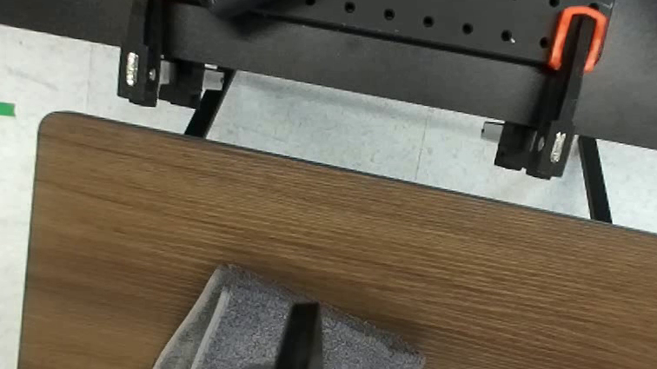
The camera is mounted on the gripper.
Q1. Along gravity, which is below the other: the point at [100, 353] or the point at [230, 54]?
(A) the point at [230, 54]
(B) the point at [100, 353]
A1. (B)

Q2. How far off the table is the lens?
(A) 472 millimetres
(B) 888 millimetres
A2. (A)

